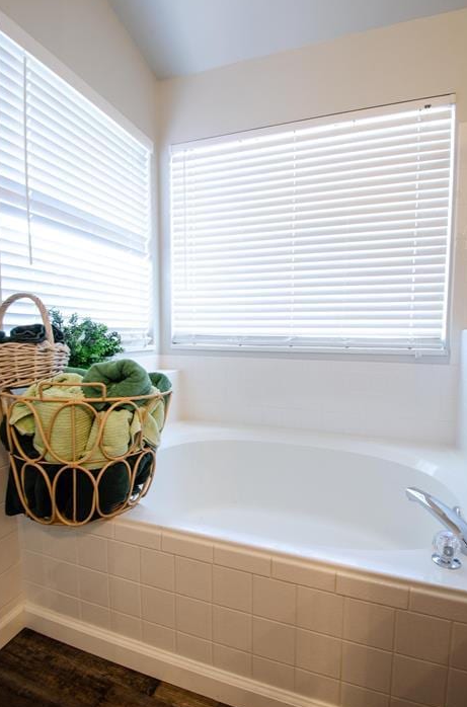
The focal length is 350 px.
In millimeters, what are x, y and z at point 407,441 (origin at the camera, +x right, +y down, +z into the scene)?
(851, 426, 1695)

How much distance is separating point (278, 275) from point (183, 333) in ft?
2.19

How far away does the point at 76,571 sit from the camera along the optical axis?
111 centimetres

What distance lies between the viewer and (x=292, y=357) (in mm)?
1870

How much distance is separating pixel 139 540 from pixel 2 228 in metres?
1.12

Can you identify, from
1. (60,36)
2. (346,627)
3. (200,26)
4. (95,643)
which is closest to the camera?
(346,627)

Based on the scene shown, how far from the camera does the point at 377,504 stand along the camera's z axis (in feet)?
5.08

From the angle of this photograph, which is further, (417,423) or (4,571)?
(417,423)

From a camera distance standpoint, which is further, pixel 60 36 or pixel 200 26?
pixel 200 26

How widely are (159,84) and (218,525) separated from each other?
8.04 feet

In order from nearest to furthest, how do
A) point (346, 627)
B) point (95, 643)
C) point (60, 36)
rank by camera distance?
point (346, 627), point (95, 643), point (60, 36)

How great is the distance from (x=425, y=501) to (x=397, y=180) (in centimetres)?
144

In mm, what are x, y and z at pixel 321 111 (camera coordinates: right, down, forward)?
(443, -1215, 1710)

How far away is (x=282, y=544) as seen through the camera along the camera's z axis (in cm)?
89

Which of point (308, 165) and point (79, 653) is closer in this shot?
point (79, 653)

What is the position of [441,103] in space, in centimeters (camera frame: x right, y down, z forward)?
(94, -113, 153)

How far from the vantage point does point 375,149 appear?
166 centimetres

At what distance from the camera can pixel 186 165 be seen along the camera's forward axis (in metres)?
2.02

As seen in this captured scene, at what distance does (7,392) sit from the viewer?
3.43ft

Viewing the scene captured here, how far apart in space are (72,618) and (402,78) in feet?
8.34

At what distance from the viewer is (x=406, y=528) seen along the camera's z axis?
1448 mm

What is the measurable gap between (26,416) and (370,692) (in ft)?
3.57

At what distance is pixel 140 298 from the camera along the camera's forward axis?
202 centimetres
